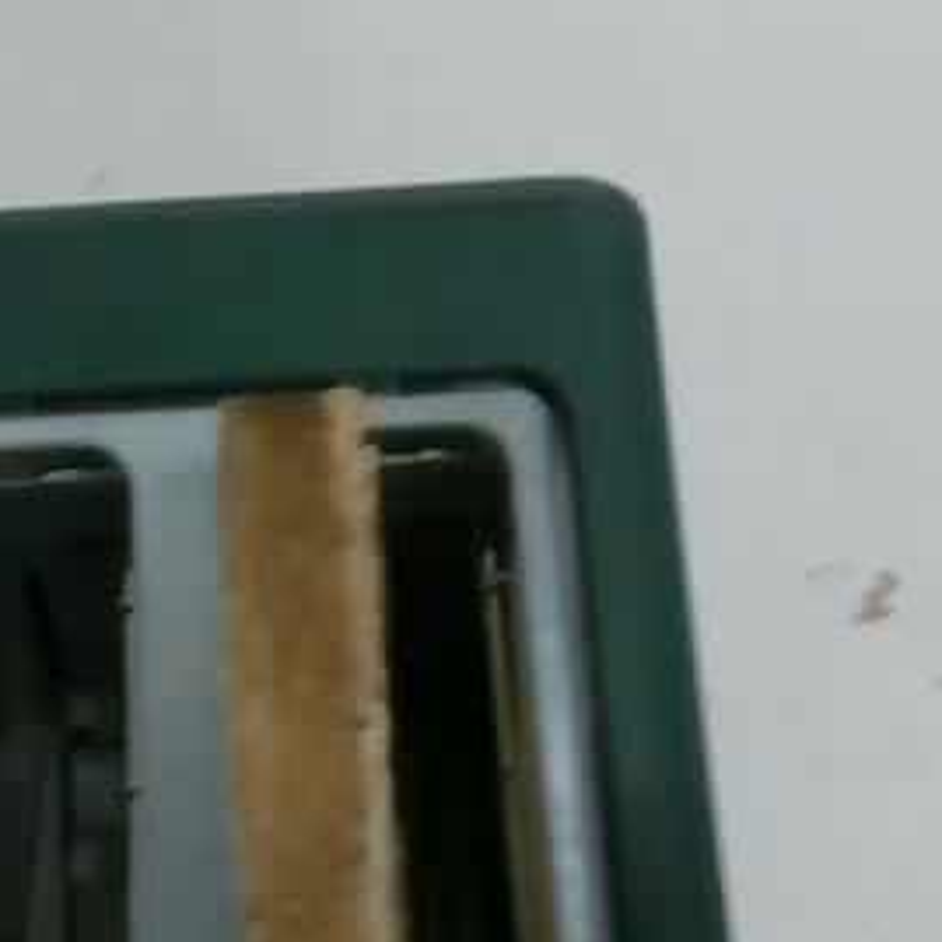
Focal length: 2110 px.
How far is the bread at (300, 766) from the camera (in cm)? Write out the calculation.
Physical size ≈ 1.6 cm
Opposite edges: (232, 770), (389, 762)
Size in the image = sqrt((389 - 232)^2 + (770 - 762)^2) = 157 px
Depth = focal length * physical size / size in the image = 2110 * 1.6 / 157 = 21.5 cm
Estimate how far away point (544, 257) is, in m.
0.284
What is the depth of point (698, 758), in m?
0.263
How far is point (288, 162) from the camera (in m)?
0.481
